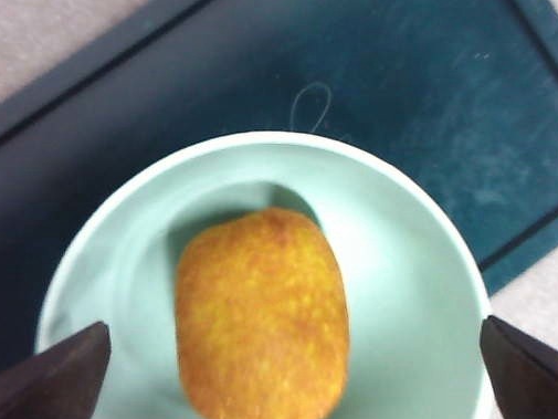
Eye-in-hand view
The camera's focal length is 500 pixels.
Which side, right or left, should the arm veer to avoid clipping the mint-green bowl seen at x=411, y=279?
left

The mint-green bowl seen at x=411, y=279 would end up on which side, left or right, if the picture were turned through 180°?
left

